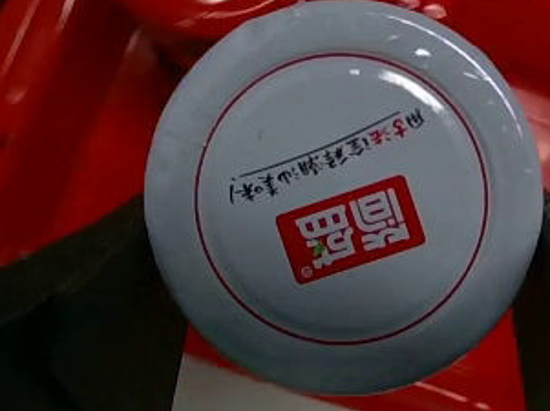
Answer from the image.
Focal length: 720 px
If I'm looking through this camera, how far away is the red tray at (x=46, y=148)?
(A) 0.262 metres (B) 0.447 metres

A

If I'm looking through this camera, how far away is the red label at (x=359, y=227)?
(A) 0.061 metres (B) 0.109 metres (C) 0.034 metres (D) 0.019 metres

B

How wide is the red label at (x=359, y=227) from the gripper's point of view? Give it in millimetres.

11 millimetres

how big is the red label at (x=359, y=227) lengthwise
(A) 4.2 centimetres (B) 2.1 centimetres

B

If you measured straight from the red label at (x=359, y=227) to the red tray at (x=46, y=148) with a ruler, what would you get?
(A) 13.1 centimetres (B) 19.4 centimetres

B

